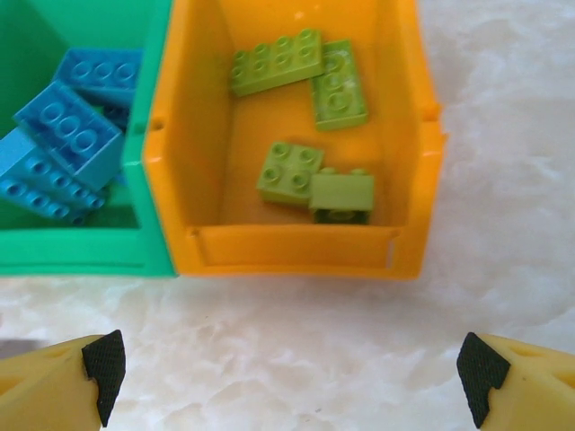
Query: To shove the green bin at (120,241) toward the middle of the image, which side of it do you press on, right or left?
Result: left
Query: Someone directly behind the camera, looking where it looks, wants to face the green bin at (120,241). Should they turn left or right?
Result: left
